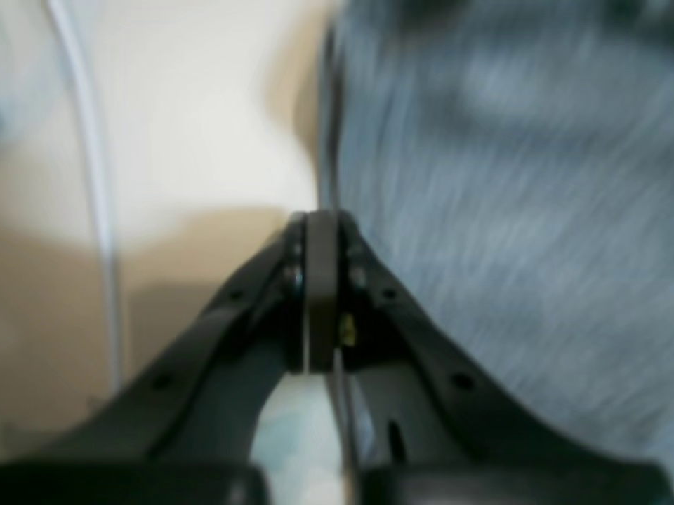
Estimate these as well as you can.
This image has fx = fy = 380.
The camera depth at the t-shirt at x=549, y=245 is 137 millimetres.
In camera coordinates, the spot at x=291, y=473 has a depth of 154 millimetres.
From the look of it, the spot at x=585, y=343 is 139 millimetres from the camera.
Relative to the camera, the spot at x=281, y=124 sits at a depth of 132 millimetres.
Looking through the camera, the spot at x=173, y=50 is about 130 millimetres away.
The z-distance from the camera to the spot at x=189, y=203 is 138 millimetres.
The camera is separated from the spot at x=83, y=285 by 146 millimetres.
